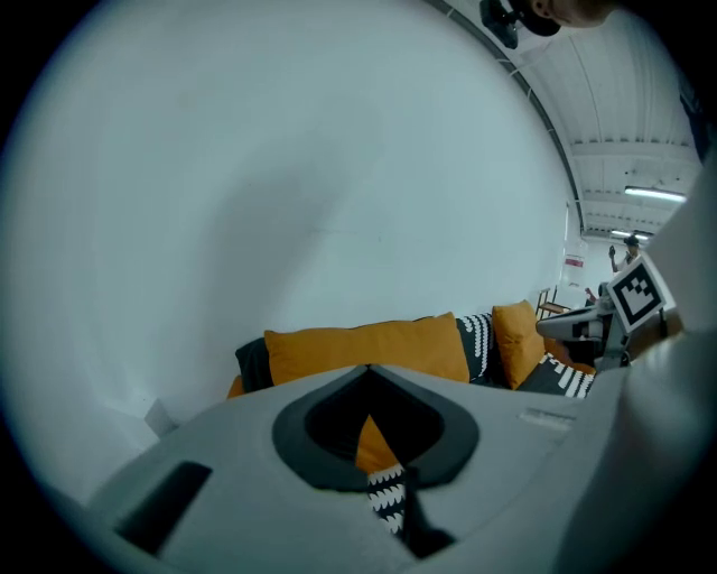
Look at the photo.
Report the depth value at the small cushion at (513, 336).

about 580 millimeters

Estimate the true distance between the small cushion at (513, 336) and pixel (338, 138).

about 972 millimeters

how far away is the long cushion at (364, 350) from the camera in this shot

about 342 millimeters

